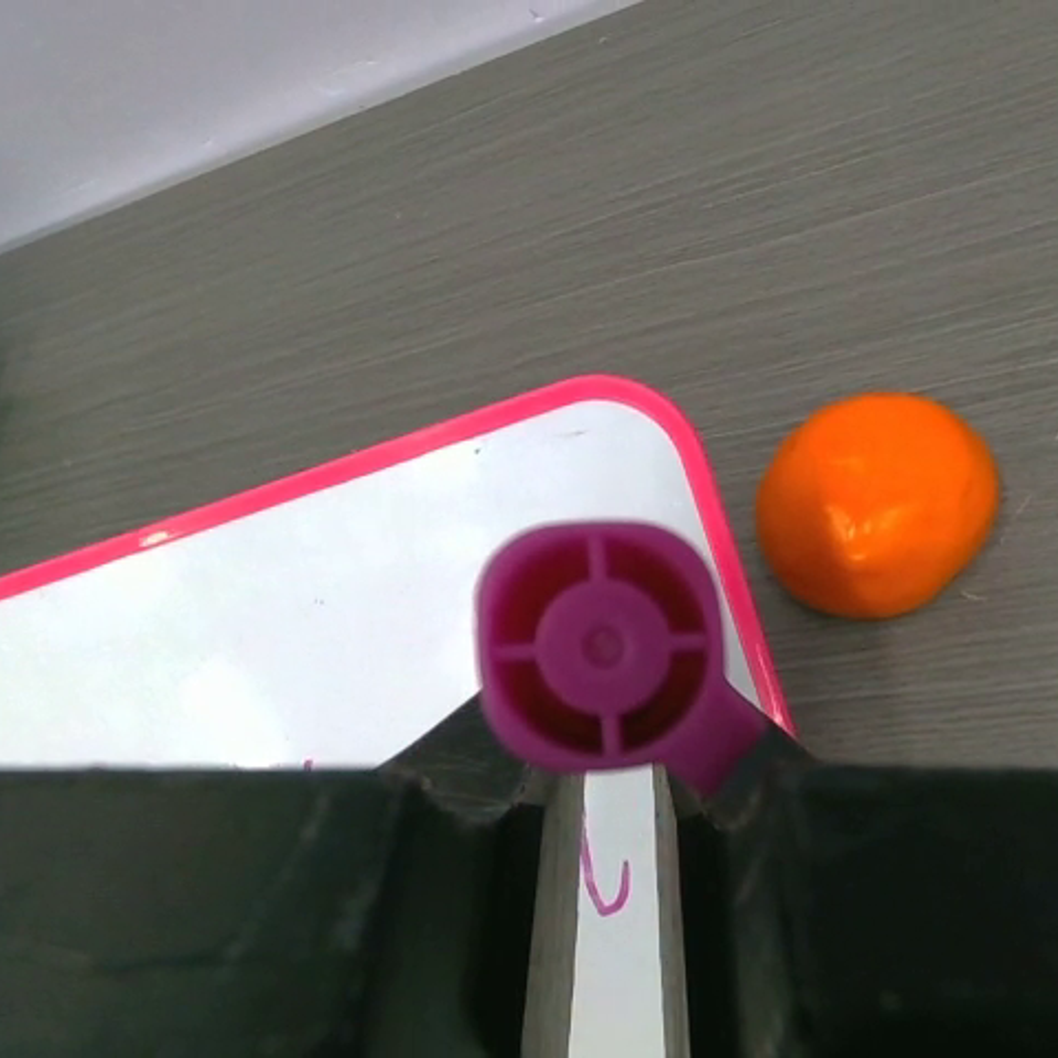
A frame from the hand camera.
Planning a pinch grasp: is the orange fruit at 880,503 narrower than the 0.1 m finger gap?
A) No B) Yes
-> B
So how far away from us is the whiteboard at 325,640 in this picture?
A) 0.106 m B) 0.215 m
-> B
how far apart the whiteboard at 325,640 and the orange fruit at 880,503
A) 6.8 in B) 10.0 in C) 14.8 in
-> A
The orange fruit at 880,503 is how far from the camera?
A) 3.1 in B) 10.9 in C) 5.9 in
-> B
